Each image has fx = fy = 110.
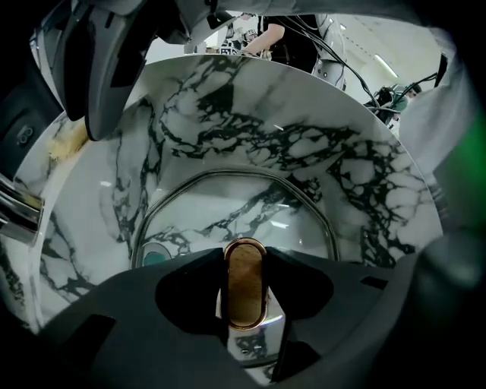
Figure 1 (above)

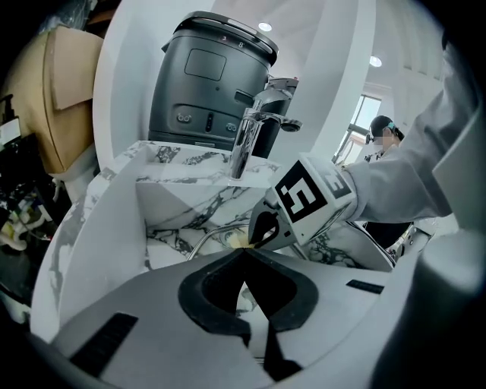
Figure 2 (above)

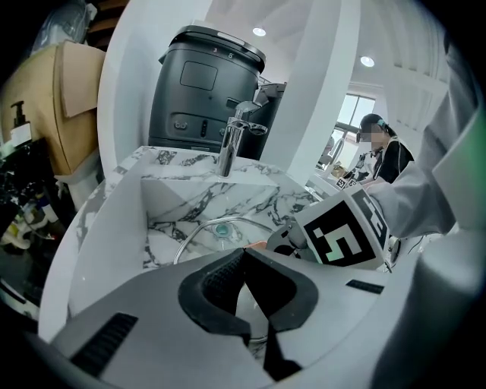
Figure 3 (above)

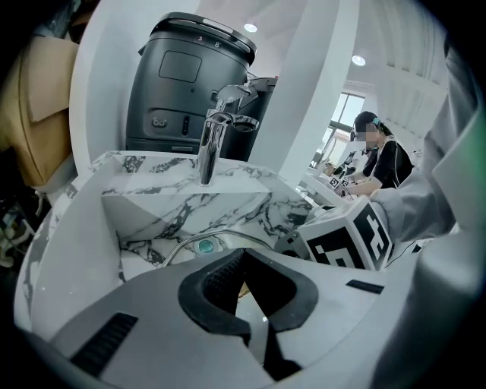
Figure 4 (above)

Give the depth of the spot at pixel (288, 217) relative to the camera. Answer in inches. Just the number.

11.7

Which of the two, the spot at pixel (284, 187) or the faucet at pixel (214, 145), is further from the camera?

spot at pixel (284, 187)

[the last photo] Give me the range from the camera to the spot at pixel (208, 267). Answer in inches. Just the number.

2.6

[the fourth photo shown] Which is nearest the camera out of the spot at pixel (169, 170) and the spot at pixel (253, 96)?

spot at pixel (169, 170)

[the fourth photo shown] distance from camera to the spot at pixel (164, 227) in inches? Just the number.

8.6

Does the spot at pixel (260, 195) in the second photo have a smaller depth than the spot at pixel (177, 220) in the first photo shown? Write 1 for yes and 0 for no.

0

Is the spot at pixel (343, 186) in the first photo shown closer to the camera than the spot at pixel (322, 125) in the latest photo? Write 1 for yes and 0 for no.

1

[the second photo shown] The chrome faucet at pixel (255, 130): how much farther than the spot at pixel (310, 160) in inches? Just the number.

4.1

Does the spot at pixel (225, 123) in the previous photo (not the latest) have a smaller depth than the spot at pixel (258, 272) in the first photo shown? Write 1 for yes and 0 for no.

0

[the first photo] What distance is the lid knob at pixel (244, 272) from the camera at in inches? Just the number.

3.2

